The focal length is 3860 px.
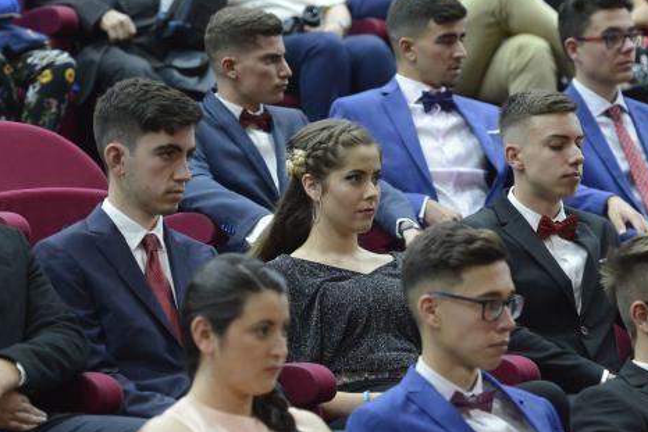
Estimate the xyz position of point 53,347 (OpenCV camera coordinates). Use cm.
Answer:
(-56, 28, 807)

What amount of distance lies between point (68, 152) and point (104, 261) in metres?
1.89

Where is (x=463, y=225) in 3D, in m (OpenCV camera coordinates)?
(0.27, 0.02, 7.58)

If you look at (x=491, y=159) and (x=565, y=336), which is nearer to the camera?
(x=565, y=336)

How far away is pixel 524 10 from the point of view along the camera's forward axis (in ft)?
45.2

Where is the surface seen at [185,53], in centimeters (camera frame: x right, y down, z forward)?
(-47, -55, 1303)

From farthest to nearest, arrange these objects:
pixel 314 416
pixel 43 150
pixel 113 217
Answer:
1. pixel 43 150
2. pixel 113 217
3. pixel 314 416

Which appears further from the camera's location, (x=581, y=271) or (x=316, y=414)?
(x=581, y=271)

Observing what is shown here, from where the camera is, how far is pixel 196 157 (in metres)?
11.3

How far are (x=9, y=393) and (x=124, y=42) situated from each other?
5.03 metres

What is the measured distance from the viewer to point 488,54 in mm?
13928

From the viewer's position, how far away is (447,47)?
481 inches

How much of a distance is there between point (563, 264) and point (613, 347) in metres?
0.25

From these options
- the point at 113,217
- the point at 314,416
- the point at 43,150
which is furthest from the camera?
the point at 43,150

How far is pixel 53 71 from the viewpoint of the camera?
11866mm

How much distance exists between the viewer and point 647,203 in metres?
12.3

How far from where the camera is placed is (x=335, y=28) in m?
13.9

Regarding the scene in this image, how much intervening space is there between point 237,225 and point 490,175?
1.73 m

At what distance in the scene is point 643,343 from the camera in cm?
830

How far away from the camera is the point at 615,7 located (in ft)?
41.9

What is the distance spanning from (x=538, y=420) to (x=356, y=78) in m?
6.05

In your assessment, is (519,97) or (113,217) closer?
(113,217)

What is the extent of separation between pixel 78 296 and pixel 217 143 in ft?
8.73
